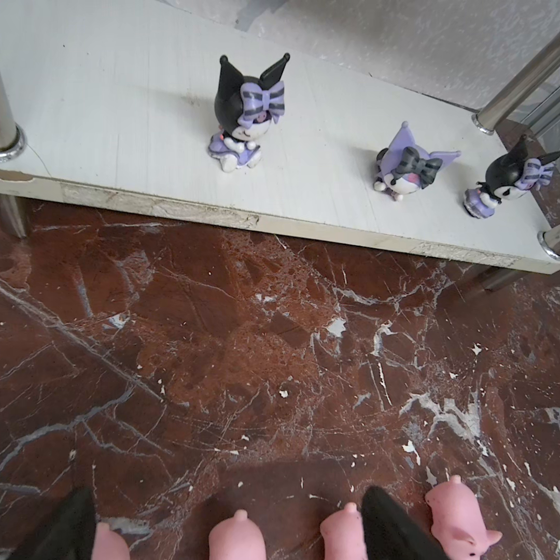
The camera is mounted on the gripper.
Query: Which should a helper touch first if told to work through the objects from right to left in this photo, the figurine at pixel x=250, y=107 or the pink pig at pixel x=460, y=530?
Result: the pink pig
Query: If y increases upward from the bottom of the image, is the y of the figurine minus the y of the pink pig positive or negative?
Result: positive
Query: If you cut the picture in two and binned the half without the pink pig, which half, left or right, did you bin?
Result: left
